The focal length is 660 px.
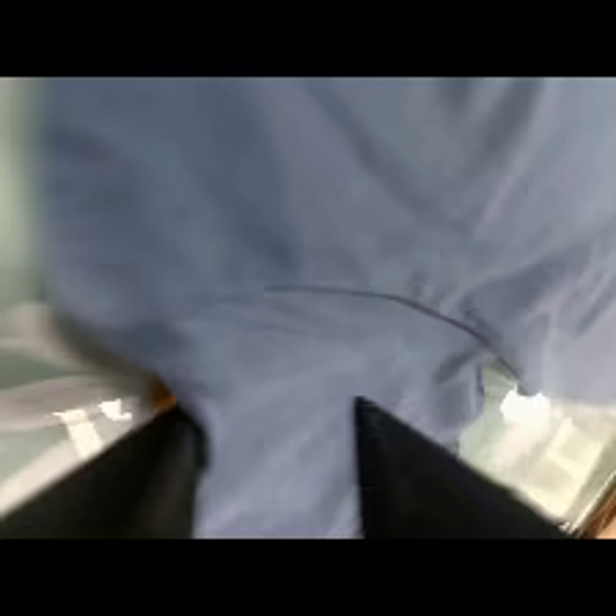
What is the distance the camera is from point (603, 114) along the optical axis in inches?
8.47

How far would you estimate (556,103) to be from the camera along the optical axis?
0.655ft

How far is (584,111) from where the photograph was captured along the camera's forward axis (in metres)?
0.21
